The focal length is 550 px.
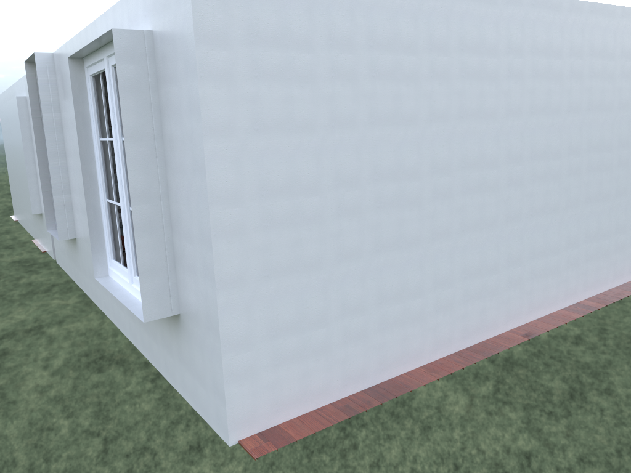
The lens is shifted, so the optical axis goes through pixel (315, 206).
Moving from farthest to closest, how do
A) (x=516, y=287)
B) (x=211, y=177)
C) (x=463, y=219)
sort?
(x=516, y=287), (x=463, y=219), (x=211, y=177)

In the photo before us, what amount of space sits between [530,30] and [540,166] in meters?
1.22

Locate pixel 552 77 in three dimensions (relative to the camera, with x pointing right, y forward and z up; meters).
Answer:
(2.19, 5.04, 1.19)

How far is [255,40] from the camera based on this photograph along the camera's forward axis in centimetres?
331

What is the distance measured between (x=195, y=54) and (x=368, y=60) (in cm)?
128

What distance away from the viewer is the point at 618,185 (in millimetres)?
5903

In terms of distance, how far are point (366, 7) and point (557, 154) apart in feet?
8.52

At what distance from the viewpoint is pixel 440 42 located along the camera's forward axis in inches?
165

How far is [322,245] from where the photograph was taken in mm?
3748

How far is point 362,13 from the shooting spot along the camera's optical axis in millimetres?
3743

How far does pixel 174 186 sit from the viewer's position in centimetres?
369

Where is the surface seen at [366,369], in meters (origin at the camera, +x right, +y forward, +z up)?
(0.39, 4.09, -1.23)

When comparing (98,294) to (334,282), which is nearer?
(334,282)

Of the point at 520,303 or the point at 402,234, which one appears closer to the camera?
the point at 402,234

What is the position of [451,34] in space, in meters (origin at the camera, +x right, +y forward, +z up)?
(1.06, 4.25, 1.33)

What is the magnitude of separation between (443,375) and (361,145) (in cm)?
192

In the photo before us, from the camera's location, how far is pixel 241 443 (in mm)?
3491

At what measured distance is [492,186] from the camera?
185 inches

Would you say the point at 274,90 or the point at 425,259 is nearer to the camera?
the point at 274,90

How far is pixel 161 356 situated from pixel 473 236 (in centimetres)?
280

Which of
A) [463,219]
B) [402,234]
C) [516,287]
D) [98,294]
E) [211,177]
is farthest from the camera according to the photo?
[98,294]

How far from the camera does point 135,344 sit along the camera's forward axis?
5185mm

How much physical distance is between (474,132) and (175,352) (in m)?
2.97
